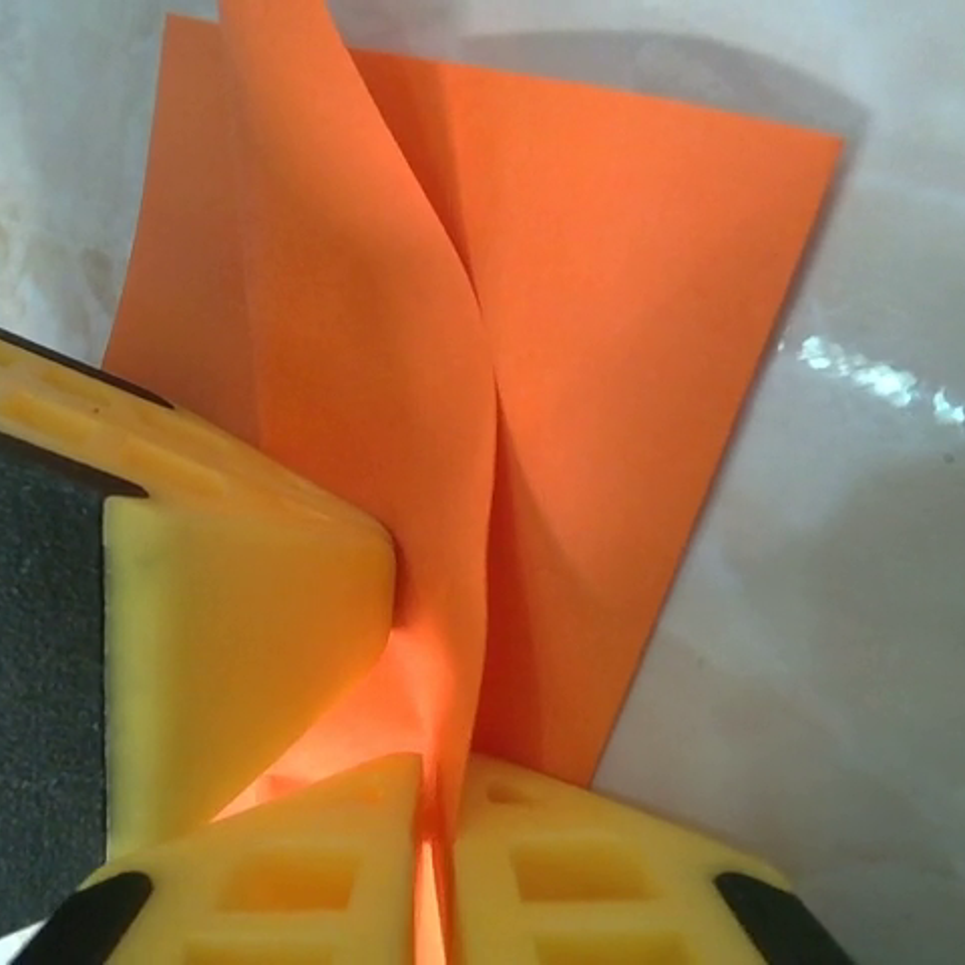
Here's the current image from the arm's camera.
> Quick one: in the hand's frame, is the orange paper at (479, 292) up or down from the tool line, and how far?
55 mm up
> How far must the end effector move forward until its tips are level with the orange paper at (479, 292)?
about 14 mm
